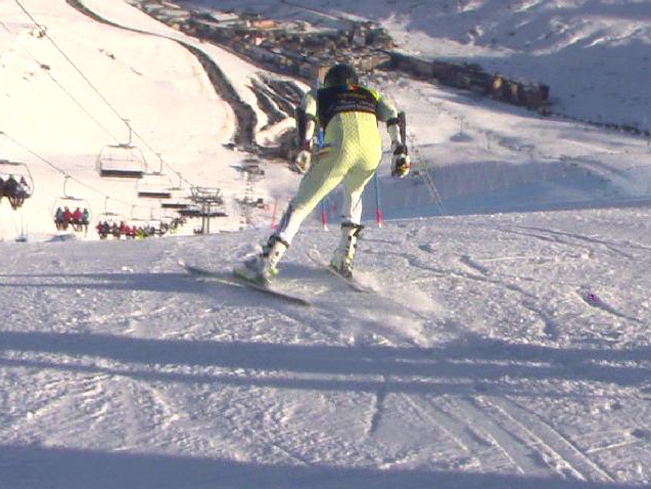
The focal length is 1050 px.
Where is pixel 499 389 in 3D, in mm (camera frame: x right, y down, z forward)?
(602, 501, 3633)

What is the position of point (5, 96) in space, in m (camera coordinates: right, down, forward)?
(-10.58, -4.89, 34.94)

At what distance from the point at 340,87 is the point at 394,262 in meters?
1.14

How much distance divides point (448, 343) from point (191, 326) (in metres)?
1.08

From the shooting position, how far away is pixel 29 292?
203 inches

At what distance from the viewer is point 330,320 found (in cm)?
453

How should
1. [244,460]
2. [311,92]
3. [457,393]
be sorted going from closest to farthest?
1. [244,460]
2. [457,393]
3. [311,92]

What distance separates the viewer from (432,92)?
4796 centimetres

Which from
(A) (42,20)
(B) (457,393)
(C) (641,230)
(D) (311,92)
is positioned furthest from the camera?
(A) (42,20)

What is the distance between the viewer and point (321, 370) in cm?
385

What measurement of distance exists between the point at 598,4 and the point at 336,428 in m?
60.3

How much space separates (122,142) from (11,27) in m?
9.74

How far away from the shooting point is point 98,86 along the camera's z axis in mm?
38938

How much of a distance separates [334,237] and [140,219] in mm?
17188

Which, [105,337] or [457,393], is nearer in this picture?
[457,393]

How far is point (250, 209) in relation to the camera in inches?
1062

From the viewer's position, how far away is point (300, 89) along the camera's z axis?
4404 cm

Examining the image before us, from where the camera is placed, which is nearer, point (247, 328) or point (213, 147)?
point (247, 328)

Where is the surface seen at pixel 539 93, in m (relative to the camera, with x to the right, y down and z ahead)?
(9.87, -6.97, 48.25)

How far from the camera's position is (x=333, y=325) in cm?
445

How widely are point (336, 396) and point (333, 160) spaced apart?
6.10 feet

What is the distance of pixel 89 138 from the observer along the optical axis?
35208mm
